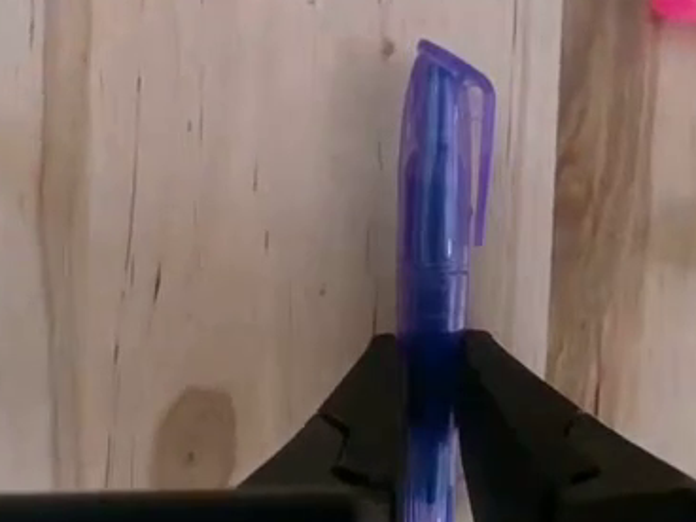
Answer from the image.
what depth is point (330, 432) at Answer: 70 millimetres
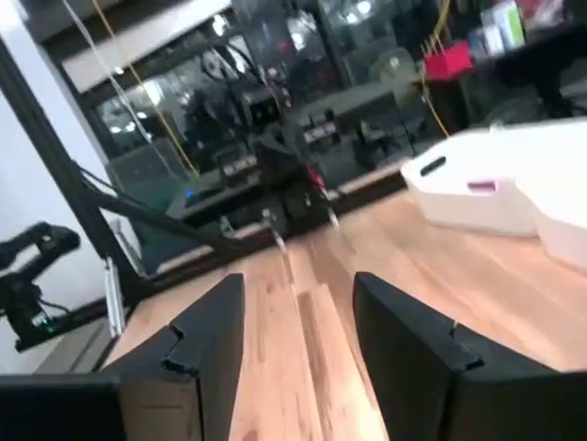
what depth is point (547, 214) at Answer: 371 millimetres
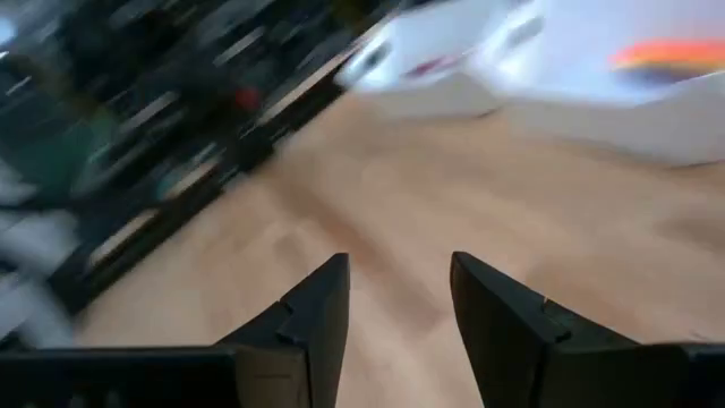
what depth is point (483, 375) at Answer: 83 millimetres
